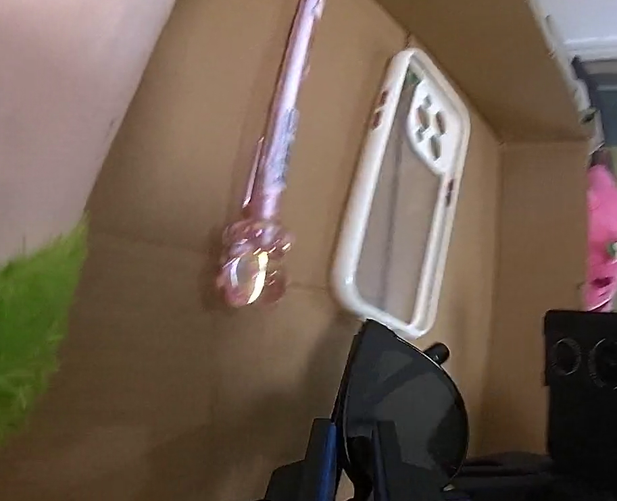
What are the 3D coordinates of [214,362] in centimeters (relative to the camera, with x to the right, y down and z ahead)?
(-3.2, 3.6, 13.3)

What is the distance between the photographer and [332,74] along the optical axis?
0.179 meters

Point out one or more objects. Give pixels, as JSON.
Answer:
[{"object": "dark glossy sunglasses", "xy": [397, 414]}]

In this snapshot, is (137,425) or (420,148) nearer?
(137,425)

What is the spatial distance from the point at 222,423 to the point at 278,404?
0.026 meters

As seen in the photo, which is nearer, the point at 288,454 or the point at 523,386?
the point at 288,454

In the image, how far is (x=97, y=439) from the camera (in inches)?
4.00

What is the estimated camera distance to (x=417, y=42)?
0.763 ft

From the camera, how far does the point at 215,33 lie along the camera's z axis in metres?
0.135

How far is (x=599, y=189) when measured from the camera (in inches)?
21.44

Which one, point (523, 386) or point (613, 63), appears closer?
point (523, 386)

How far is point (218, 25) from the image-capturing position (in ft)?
0.444

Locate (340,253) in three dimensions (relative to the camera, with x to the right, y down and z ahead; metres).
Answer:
(0.014, 0.001, 0.177)

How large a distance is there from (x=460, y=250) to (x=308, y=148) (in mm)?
149

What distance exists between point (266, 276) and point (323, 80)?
9.2cm

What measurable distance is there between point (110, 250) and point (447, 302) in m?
0.207

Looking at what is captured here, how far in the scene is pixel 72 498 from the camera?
0.092 metres

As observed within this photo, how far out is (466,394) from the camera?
0.914ft
